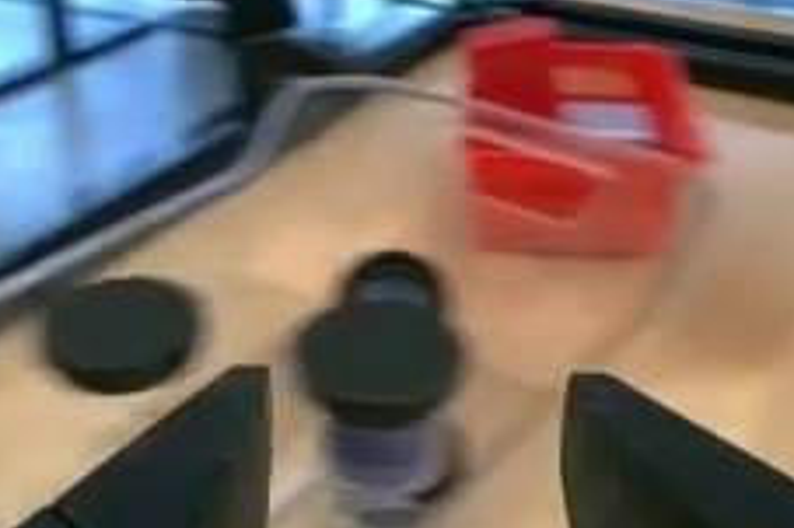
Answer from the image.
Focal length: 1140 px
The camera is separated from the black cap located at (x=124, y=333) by 30.2 cm.
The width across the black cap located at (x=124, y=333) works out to 4.1 cm.
